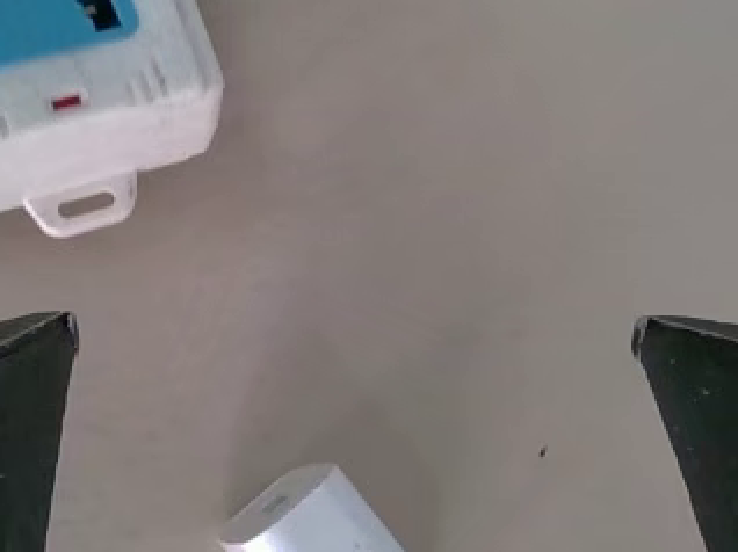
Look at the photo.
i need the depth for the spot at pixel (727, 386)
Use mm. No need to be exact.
Approx. 89 mm
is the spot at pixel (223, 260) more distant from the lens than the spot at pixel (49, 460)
Yes
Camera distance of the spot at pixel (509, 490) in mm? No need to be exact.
Approx. 214 mm
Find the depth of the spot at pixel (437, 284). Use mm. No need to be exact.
Approx. 222 mm
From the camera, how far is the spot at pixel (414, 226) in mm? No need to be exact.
Approx. 224 mm
